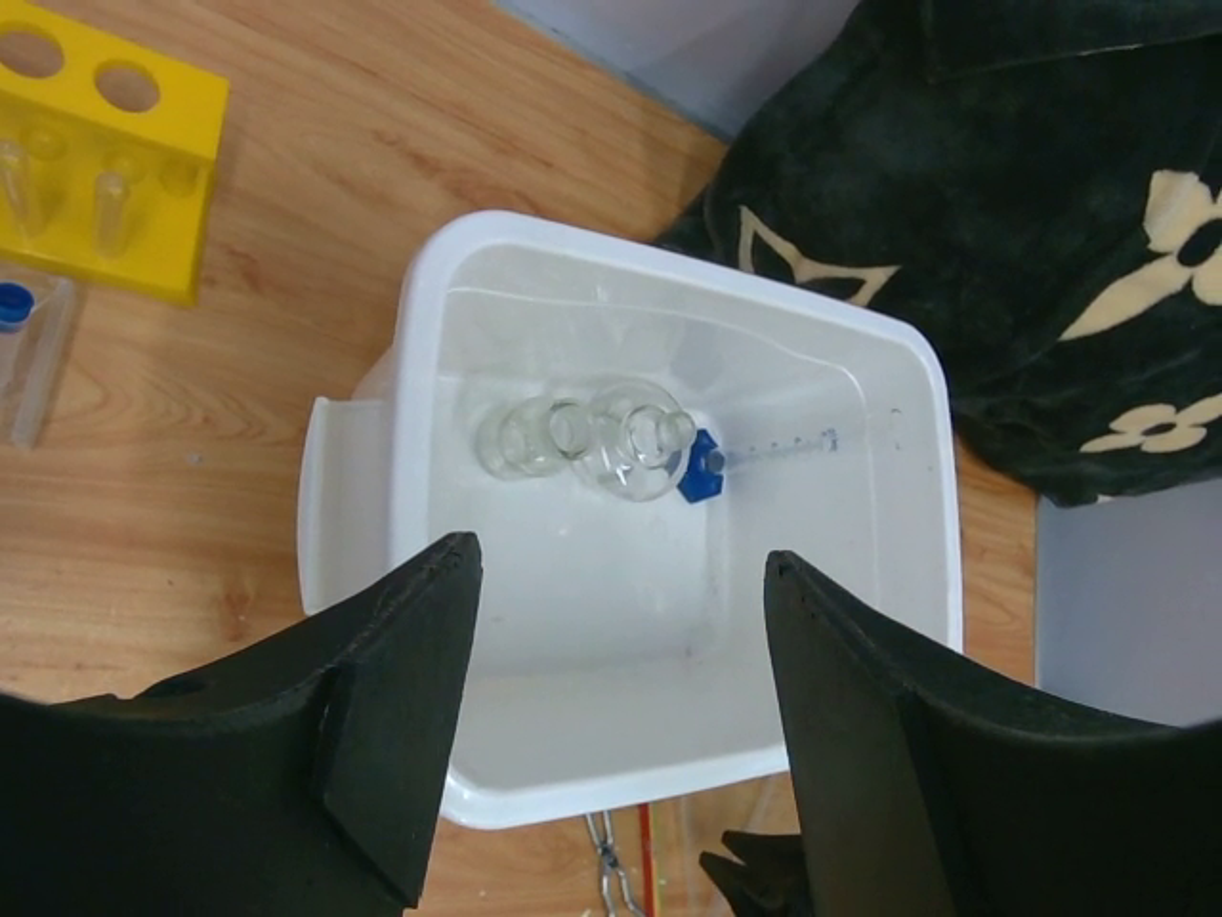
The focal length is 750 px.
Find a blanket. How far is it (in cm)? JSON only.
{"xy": [993, 247], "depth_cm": 46.3}
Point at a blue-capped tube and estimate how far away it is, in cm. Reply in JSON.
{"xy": [14, 304], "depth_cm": 27.8}
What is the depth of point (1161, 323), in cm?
50.6
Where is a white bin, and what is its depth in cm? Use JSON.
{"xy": [631, 784], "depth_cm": 29.5}
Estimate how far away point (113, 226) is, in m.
0.323
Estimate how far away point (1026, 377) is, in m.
0.542
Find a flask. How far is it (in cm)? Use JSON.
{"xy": [642, 440], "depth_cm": 45.7}
